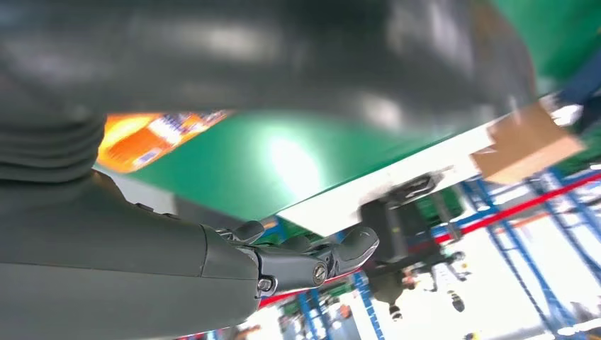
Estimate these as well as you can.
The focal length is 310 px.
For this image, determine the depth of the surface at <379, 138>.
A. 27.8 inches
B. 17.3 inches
A.
